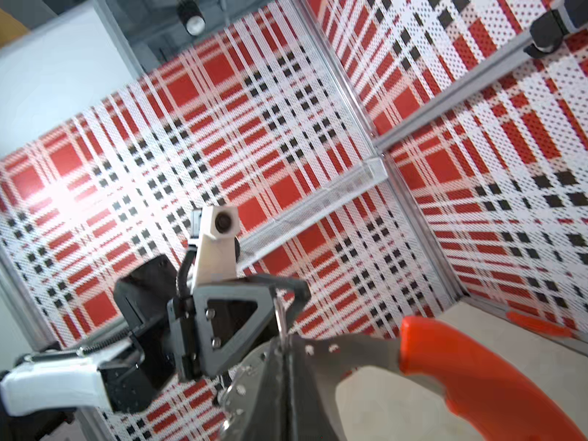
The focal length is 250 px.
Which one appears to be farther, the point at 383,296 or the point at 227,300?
the point at 383,296

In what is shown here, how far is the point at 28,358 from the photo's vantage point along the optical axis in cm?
32.6

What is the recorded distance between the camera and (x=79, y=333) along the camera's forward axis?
66.4 centimetres

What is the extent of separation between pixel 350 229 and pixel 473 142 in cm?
35.2

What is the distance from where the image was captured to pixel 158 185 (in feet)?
2.225

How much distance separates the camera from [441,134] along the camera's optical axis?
51.2 centimetres

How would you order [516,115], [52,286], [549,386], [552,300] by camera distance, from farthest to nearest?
[52,286]
[552,300]
[549,386]
[516,115]

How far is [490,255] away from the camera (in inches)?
22.80

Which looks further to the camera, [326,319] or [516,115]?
[326,319]

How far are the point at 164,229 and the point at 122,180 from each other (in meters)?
0.171

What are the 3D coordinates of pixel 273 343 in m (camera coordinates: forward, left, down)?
(0.092, 0.008, 0.043)

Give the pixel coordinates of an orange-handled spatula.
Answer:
[425,355]

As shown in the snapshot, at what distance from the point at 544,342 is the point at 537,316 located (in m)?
0.103

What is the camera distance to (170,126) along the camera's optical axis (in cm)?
68.0

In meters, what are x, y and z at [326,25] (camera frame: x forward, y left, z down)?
(0.661, -0.087, -0.494)

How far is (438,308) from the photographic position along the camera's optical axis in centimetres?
75.5

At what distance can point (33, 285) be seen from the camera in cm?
65.1

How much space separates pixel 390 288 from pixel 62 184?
964 millimetres
